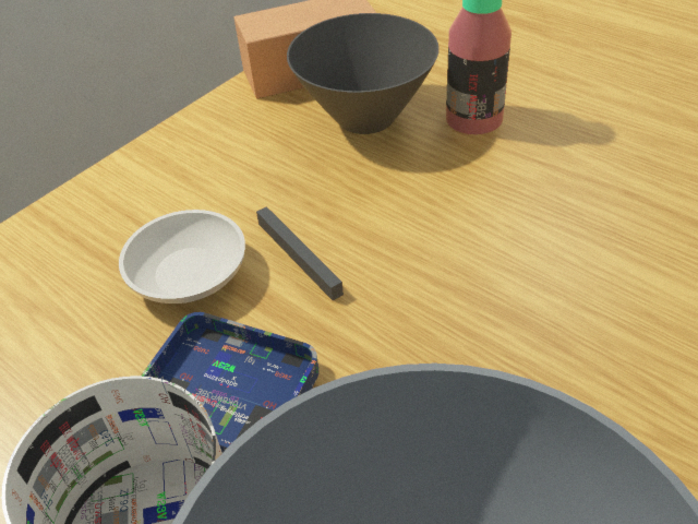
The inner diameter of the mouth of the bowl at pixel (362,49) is 12 centimetres.
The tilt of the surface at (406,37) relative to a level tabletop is 63 degrees.
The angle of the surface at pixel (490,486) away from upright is 39 degrees.
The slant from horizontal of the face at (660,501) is 80 degrees.
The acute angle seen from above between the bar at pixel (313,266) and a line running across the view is 55 degrees.
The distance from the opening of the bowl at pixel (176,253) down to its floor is 2 centimetres.
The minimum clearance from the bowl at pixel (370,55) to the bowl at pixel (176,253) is 13 centimetres.
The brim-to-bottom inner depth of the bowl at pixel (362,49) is 6 centimetres.
